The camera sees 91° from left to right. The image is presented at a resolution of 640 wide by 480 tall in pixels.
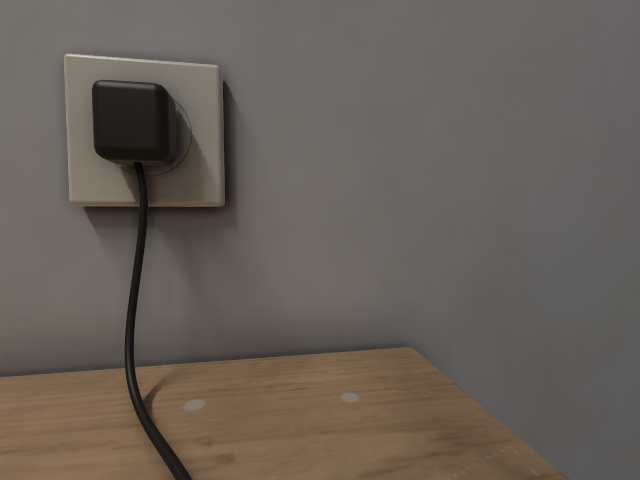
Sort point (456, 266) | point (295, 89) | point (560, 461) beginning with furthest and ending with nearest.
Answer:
point (560, 461) → point (456, 266) → point (295, 89)

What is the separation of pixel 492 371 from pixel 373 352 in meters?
0.10

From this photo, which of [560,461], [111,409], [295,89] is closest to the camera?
[111,409]

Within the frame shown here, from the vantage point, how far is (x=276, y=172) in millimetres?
206

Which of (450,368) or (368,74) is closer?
(368,74)

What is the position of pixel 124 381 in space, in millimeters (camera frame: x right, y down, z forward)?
(-108, 78, 174)

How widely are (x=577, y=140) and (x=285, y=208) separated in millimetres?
232

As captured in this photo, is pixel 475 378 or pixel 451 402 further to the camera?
pixel 475 378

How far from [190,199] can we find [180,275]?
4.9cm

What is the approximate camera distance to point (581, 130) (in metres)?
0.24

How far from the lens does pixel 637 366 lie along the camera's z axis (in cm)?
26.2

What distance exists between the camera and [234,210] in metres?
0.20

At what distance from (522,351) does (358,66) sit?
244 mm

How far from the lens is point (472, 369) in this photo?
0.24 metres

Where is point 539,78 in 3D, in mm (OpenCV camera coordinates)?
(164, -121, 235)

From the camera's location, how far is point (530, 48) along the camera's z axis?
0.23 meters

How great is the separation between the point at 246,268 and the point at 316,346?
7.2cm

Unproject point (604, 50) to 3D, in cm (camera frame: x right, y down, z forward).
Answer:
(22.1, -14.7, 24.3)

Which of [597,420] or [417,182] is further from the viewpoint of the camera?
[597,420]

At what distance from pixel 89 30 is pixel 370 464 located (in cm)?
26.5

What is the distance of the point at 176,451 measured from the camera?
0.393 ft

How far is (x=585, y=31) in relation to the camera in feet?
0.79

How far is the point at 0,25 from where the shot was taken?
17.7 cm
